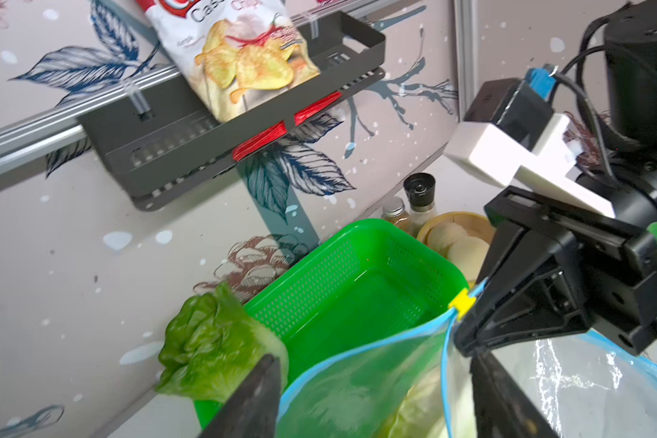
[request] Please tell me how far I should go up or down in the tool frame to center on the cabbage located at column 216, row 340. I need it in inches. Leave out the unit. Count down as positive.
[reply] 9.8
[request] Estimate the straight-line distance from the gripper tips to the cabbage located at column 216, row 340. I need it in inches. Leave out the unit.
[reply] 14.7
